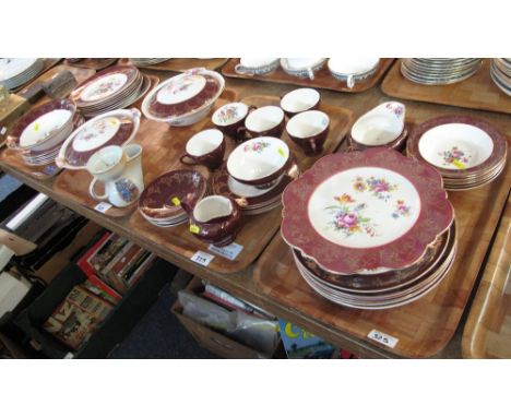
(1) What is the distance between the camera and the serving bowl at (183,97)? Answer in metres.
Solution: approx. 1.43 m
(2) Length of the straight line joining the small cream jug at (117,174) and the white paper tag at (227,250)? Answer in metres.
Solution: approx. 0.28 m
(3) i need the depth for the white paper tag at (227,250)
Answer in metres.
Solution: approx. 1.16 m
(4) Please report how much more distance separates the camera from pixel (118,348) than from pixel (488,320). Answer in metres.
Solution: approx. 0.79 m
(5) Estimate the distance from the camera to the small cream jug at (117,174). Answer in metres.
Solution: approx. 1.27 m
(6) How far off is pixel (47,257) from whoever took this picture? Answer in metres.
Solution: approx. 1.75 m
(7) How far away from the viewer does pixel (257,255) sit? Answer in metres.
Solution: approx. 1.14 m
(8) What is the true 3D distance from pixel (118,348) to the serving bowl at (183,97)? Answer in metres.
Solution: approx. 0.75 m
